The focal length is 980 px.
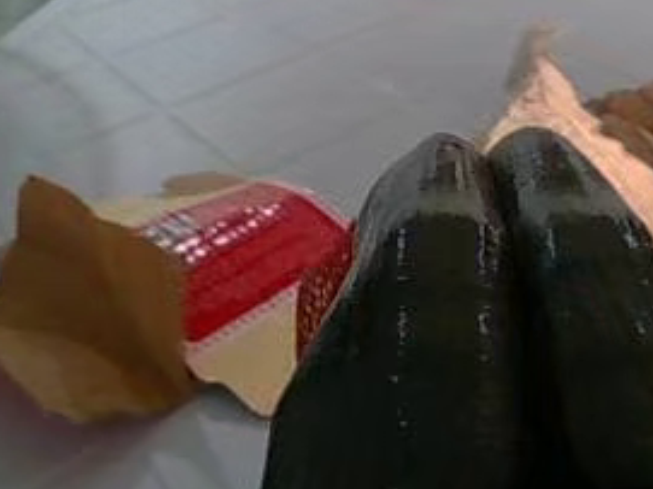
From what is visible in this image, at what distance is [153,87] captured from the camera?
57.8 cm

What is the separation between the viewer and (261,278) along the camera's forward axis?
1.140ft

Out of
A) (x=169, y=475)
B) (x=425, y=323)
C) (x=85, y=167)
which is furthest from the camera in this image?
(x=85, y=167)

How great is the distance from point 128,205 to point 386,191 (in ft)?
1.149

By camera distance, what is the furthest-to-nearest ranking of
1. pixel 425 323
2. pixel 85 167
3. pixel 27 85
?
pixel 27 85 > pixel 85 167 > pixel 425 323

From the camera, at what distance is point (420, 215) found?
74 millimetres

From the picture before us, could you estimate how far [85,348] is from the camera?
0.346 meters

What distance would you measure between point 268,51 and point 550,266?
56.1cm

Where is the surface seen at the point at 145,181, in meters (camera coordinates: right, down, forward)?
(-0.085, -0.030, 0.472)

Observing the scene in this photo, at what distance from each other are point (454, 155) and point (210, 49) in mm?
560

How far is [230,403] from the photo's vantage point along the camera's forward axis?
1.066 ft

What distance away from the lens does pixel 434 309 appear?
65 mm

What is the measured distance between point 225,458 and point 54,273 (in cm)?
9.9

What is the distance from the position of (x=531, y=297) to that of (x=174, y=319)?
0.251 metres

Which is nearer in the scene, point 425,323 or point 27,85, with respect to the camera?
point 425,323

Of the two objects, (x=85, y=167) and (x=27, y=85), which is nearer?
(x=85, y=167)

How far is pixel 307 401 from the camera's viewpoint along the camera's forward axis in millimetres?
66

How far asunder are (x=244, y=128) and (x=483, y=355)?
0.461m

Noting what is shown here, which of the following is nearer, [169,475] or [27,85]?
[169,475]

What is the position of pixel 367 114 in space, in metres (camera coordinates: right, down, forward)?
(0.022, -0.069, 0.515)

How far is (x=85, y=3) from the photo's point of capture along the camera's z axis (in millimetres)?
753

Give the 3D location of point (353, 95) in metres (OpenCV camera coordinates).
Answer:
(0.015, -0.083, 0.541)

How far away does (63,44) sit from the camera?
2.196 ft
